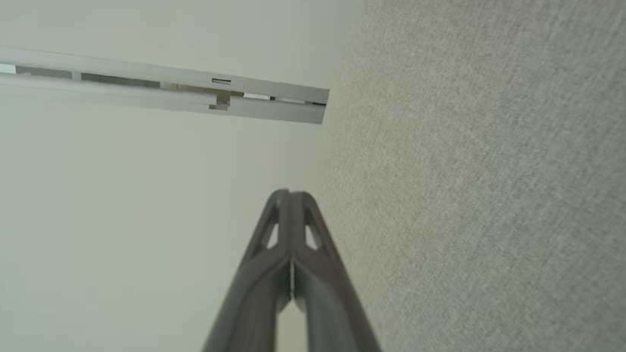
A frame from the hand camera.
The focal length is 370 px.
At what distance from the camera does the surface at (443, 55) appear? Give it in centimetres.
21.5 cm
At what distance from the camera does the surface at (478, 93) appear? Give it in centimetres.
18.7 cm
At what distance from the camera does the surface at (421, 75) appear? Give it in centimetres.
23.6 cm
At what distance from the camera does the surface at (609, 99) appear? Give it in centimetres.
13.1 cm
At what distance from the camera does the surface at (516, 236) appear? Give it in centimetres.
16.2 cm
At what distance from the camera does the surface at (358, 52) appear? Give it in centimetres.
34.4 cm
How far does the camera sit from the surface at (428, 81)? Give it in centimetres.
22.7 cm
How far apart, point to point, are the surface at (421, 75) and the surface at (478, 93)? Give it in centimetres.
5.5 cm
